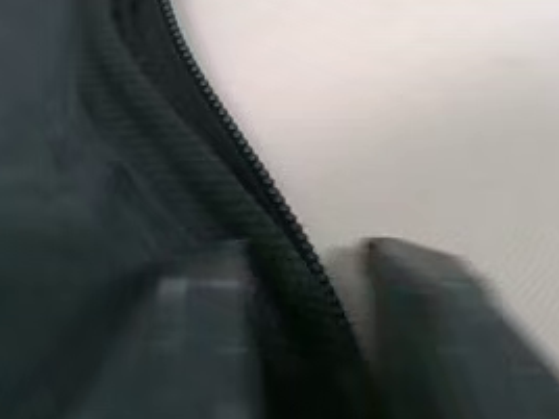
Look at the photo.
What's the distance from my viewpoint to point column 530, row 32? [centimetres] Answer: 12.7 cm
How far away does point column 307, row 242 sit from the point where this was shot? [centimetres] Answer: 10.3 cm
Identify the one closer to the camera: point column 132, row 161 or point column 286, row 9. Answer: point column 132, row 161
